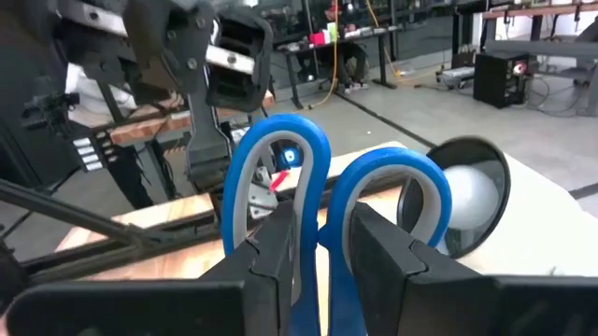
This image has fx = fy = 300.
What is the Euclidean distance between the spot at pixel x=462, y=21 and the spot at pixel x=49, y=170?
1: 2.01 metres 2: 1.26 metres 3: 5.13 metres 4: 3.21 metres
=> 3
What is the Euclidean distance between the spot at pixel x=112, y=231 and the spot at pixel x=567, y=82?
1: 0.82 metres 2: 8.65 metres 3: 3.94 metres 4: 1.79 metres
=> 3
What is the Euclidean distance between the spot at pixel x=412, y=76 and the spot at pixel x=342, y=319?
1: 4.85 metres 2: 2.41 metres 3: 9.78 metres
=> 1
